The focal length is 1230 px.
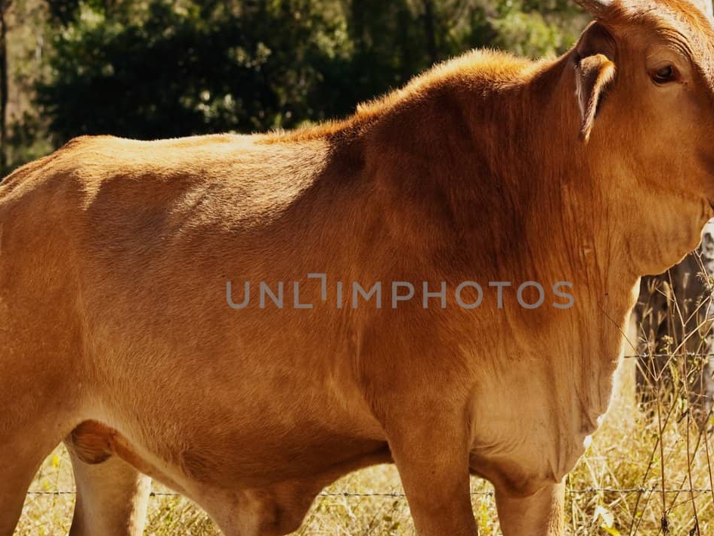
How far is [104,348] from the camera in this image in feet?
14.8

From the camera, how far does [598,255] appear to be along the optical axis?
4.08m

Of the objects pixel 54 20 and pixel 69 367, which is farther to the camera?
pixel 54 20

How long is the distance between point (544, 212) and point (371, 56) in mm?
20744

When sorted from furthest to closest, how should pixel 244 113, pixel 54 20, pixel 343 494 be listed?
pixel 54 20, pixel 244 113, pixel 343 494

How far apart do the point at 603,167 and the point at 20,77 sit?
3472cm

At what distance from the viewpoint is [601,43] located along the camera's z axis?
12.7 ft

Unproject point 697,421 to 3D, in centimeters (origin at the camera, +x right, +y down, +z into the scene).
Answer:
(164, 74, 585)

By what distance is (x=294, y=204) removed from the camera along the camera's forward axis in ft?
14.2

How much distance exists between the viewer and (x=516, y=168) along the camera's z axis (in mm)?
4136

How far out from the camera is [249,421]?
4.25 metres

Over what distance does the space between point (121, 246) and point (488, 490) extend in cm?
219

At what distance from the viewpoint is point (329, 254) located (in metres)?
4.16

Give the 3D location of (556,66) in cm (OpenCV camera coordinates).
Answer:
(67, -68, 414)

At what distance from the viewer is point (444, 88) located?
4.33 meters

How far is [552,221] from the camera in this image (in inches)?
162

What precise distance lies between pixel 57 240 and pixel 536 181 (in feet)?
5.93

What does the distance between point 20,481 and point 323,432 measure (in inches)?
50.0

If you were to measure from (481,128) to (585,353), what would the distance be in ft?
2.76

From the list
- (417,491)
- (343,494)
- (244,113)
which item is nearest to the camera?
(417,491)

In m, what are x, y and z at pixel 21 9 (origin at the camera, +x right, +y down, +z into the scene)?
(-9.68, -7.46, 36.05)

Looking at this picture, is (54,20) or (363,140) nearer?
(363,140)
